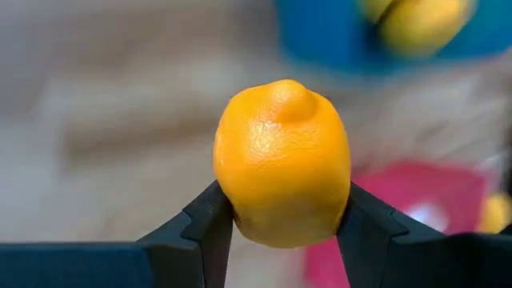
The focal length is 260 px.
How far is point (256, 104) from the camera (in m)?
0.078
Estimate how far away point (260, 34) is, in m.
0.169
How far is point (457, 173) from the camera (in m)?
0.263
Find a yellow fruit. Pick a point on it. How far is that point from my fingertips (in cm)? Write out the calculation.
Where the fingertips would meet: at (281, 191), depth ~ 11.0 cm
Yellow fruit: at (282, 157), depth ~ 7.3 cm
Ahead = object depth - fingertip depth = 7.3 - 11.0 = -3.7 cm
Right of the fingertips ~ -0.3 cm
Down from the fingertips ~ -1.6 cm
Straight-line distance = sqrt(ahead**2 + right**2 + down**2) = sqrt((-3.7)**2 + (-0.3)**2 + (-1.6)**2) = 4.0 cm
